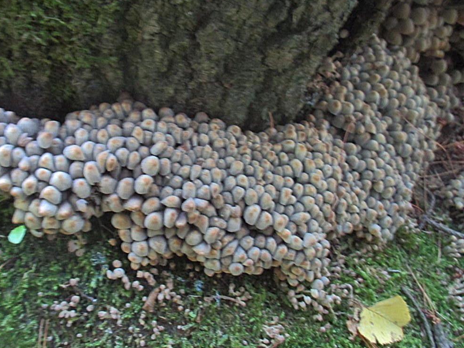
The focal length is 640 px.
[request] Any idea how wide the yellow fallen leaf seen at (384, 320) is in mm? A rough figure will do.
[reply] 40
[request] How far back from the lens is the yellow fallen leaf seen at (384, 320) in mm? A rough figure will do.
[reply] 595
